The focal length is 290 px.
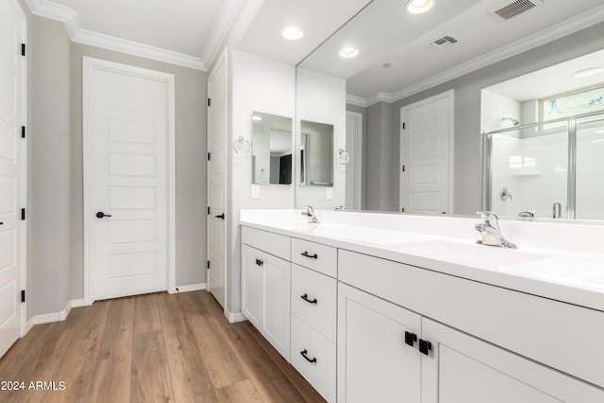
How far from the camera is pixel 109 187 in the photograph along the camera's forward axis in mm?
2857

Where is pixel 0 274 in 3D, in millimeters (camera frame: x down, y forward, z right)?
(464, 1827, -1911)

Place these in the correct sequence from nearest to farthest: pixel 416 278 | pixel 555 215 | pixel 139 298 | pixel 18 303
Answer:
pixel 416 278 → pixel 555 215 → pixel 18 303 → pixel 139 298

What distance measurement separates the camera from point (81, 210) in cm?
272

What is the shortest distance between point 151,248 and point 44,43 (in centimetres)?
199

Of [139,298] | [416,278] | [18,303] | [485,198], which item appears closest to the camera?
[416,278]

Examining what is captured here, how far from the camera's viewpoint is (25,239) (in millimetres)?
2161

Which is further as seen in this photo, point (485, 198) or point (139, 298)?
point (139, 298)

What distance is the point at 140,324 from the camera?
2.34 m

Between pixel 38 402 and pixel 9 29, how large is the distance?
2.32 m

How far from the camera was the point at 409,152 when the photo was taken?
1612mm

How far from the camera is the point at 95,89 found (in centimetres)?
280

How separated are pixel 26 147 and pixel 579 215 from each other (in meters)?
3.29

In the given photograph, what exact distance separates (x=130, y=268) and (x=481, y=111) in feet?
10.7

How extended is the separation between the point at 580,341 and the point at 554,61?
1013 millimetres

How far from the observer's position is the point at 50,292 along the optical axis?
2.38 m

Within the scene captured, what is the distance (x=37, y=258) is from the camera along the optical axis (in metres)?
2.33

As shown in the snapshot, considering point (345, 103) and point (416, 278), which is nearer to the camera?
point (416, 278)

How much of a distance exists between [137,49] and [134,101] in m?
0.52

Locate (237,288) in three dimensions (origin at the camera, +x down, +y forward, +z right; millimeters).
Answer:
(716, 2386, -537)

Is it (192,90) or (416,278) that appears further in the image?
(192,90)

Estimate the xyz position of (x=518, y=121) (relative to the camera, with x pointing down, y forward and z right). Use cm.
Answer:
(-32, 114, 86)

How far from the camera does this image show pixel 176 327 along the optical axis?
2.28 metres
